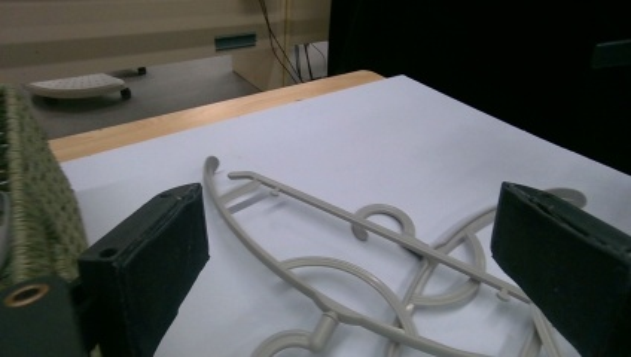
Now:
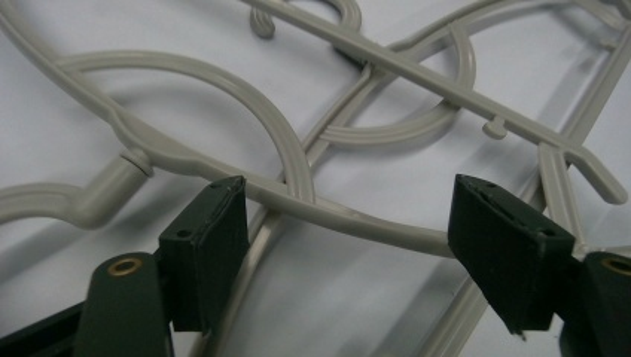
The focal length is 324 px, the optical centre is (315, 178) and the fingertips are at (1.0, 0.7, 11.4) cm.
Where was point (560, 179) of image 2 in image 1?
[545, 325]
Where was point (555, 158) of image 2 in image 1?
[539, 313]
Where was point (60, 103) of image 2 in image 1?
[267, 282]
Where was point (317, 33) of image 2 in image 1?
[392, 240]
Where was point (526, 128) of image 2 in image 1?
[520, 295]
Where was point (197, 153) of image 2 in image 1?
[360, 314]
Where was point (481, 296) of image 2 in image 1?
out of view
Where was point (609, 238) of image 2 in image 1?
out of view
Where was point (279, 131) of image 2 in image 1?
[392, 300]
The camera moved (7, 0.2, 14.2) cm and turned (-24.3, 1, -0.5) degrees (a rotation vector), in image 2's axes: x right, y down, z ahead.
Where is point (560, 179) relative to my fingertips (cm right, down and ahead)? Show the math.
Same point in image 1: (545, 325)
Lens distortion: small
Corrected for the turn = (545, 325) rotated by (24.3, -1, 0.5) degrees = (516, 180)
Disparity in x = 516 - 560 = -44 px
Pixels from centre = 516 - 315 = 201 px
Depth = (focal length · move right - pixels from centre · move ahead) / disparity = (324 · 7 - 201 · 14.2) / (-44) = (2268 - 2854.2) / (-44) = -586.2 / (-44) = 13.3 cm
Right of the camera = (x - centre x) · depth / focal length = (560 - 315) · 13.3 / 324 = 10.1 cm
Down from the camera = (y - centre y) · depth / focal length = (179 - 178) · 13.3 / 324 = 0.0 cm
Offset = (right, down, depth) - fingertips = (10.1, 0.0, 13.3) - (1.0, 0.7, 11.4) = (9.1, -0.7, 1.9) cm
If I closed now, would that point be between the fingertips? no
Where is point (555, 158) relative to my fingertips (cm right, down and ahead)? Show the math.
Same point in image 1: (539, 313)
Lens distortion: small
Corrected for the turn = (539, 313) rotated by (24.3, -1, 0.5) degrees = (513, 170)
Disparity in x = 513 - 555 = -42 px
Pixels from centre = 513 - 315 = 198 px
Depth = (focal length · move right - pixels from centre · move ahead) / disparity = (324 · 7 - 198 · 14.2) / (-42) = (2268 - 2811.6) / (-42) = -543.6 / (-42) = 12.9 cm
Right of the camera = (x - centre x) · depth / focal length = (555 - 315) · 12.9 / 324 = 9.6 cm
Down from the camera = (y - centre y) · depth / focal length = (158 - 178) · 12.9 / 324 = -0.8 cm
Offset = (right, down, depth) - fingertips = (9.6, -0.8, 12.9) - (1.0, 0.7, 11.4) = (8.6, -1.5, 1.5) cm
If I closed now, would that point be between the fingertips? no
